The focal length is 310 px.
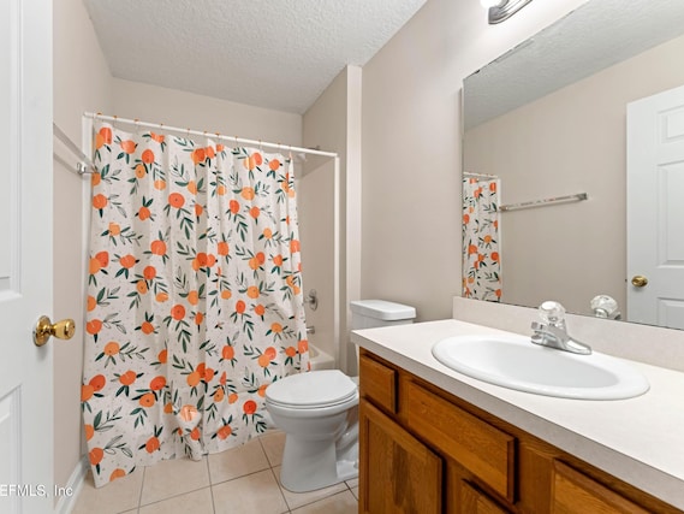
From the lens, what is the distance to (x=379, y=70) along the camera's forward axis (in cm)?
199

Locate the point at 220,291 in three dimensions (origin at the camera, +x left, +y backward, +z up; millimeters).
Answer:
(726, -1774, -206)

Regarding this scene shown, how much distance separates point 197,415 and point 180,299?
655 millimetres

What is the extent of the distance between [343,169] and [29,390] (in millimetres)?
1971

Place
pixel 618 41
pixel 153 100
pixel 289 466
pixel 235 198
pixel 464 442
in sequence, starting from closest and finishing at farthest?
pixel 464 442 < pixel 618 41 < pixel 289 466 < pixel 235 198 < pixel 153 100

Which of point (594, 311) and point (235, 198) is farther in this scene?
point (235, 198)

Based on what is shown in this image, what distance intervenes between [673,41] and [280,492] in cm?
211

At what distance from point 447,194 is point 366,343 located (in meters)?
0.87

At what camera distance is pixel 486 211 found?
4.42ft

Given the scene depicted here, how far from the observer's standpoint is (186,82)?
2286 millimetres

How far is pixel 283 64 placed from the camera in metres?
2.11

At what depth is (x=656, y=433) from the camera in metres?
0.53

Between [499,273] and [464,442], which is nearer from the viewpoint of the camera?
[464,442]

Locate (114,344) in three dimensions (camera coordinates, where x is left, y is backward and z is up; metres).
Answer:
(1.18, -1.52, -0.45)

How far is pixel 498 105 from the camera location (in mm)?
1286

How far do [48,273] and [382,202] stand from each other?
1.65 meters

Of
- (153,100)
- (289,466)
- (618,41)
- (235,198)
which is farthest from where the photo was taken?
(153,100)

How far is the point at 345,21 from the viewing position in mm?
1727

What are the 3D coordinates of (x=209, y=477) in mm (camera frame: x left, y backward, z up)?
(669, -1499, -1105)

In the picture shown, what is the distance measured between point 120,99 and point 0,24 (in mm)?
2159

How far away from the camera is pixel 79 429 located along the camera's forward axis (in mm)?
1443

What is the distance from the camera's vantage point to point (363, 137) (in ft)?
7.06

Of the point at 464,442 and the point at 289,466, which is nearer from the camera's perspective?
the point at 464,442
